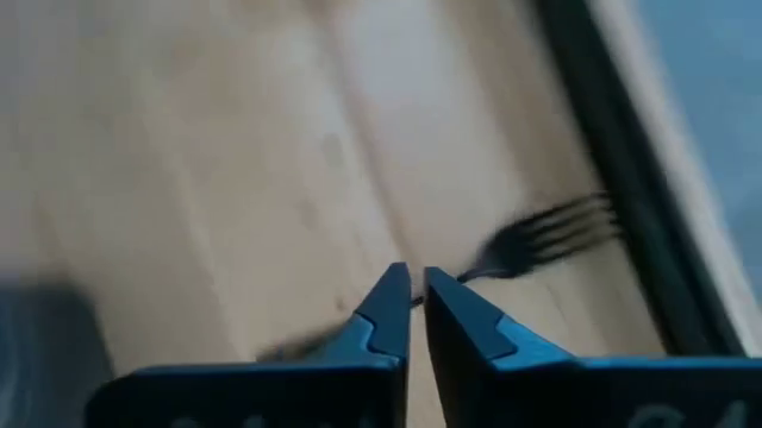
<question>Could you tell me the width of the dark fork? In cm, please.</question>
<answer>around 2.2 centimetres</answer>
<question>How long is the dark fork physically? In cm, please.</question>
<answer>around 6.9 centimetres</answer>
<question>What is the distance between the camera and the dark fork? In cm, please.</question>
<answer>around 17.3 centimetres</answer>
